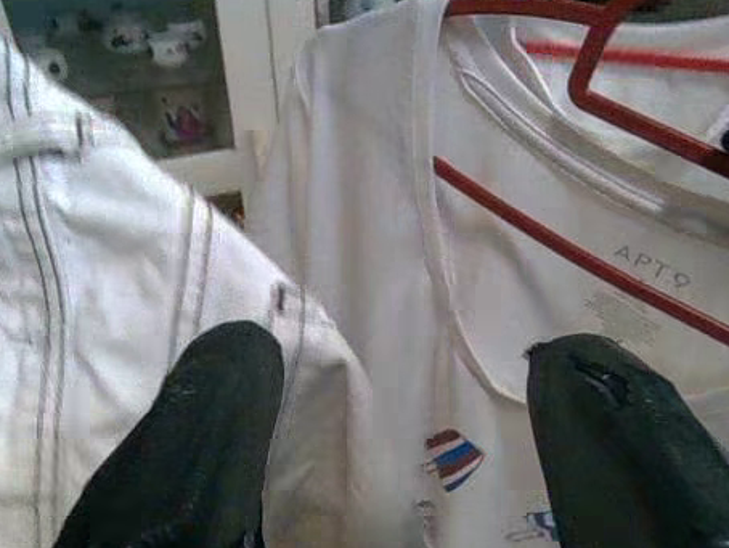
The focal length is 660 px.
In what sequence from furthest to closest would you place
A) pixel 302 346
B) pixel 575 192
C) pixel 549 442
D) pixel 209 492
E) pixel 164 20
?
pixel 164 20 > pixel 575 192 > pixel 302 346 > pixel 549 442 > pixel 209 492

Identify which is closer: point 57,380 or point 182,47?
point 57,380

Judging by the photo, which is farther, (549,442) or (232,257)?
(232,257)

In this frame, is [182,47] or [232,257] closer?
[232,257]

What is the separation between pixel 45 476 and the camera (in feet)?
0.75

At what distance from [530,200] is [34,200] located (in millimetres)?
220

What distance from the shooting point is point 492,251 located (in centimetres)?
34.9

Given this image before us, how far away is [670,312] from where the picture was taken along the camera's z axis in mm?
293

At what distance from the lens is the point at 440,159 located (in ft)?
1.14

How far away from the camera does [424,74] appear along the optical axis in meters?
0.31

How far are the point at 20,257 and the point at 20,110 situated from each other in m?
0.05

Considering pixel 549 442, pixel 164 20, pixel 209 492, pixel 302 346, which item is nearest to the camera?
pixel 209 492

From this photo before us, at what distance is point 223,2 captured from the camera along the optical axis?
0.84 metres

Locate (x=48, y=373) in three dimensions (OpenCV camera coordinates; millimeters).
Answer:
(-113, 36, 230)

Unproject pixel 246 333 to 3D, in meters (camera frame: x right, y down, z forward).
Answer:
(-0.017, 0.009, 0.097)

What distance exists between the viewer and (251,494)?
0.08 metres

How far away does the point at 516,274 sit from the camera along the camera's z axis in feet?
1.11

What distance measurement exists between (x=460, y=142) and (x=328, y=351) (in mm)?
177

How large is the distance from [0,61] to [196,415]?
0.644 feet

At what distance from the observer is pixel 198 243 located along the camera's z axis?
0.694 feet

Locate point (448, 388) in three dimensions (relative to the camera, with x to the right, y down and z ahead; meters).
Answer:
(0.049, 0.067, 0.377)

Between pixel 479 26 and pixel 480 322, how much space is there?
0.507 feet
